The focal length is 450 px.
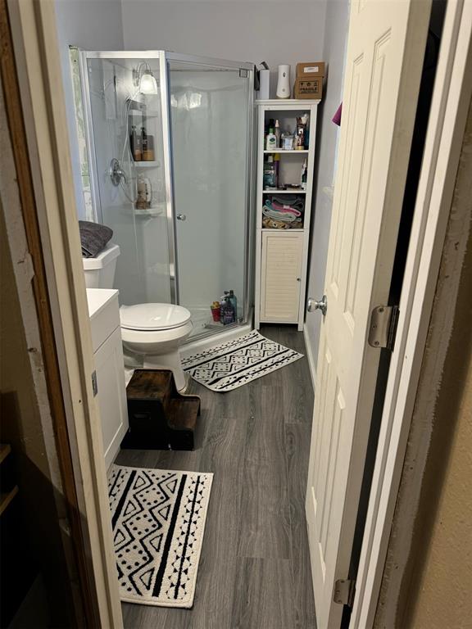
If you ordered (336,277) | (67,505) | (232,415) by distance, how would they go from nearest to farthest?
(67,505), (336,277), (232,415)

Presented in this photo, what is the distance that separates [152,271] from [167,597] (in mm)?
2095

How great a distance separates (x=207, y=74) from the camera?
3.00 m

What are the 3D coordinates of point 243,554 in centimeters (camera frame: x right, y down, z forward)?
(3, 88, 164)

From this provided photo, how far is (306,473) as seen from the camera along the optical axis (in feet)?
6.69

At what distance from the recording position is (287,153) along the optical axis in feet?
11.0

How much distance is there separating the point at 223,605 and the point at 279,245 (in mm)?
2442

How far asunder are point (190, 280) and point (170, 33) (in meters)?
1.88

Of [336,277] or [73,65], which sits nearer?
[336,277]

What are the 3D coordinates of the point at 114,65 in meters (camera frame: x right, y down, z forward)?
(-0.74, -1.51, 2.71)

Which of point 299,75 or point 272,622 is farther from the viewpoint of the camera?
point 299,75

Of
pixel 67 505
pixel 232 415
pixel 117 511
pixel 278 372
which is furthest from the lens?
pixel 278 372

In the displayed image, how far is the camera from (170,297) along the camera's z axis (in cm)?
311

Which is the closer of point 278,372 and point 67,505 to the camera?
point 67,505

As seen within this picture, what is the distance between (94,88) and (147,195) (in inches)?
27.3

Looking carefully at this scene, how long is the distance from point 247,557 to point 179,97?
2738 millimetres

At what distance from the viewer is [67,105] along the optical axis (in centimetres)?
247

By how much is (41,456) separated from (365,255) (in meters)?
0.81

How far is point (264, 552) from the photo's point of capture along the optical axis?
1647 millimetres

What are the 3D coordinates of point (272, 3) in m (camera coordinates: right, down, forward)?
(0.27, -2.26, 3.25)

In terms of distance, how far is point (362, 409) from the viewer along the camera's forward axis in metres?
0.98

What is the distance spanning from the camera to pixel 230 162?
10.6 feet

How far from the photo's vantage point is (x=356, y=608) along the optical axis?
1.09m
